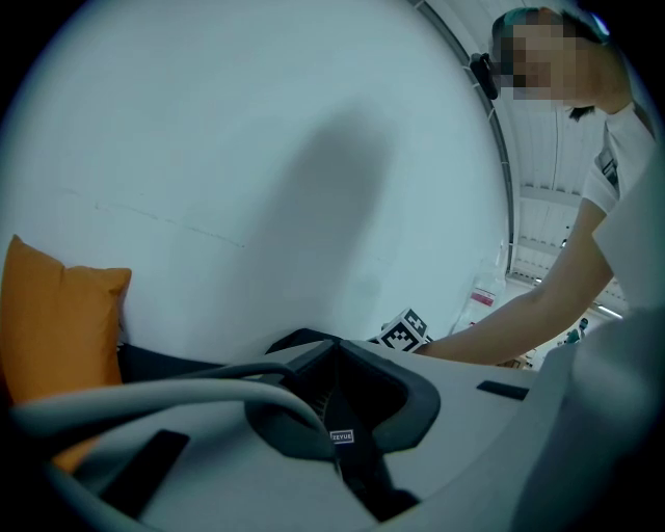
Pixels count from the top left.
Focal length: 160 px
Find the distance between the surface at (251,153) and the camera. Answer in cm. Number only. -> 22.6
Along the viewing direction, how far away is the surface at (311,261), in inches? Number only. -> 13.5
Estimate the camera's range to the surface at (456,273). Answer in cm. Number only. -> 79.5
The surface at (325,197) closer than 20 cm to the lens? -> no
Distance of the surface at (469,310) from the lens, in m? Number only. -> 1.015
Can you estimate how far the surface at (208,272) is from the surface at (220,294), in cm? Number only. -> 5.0
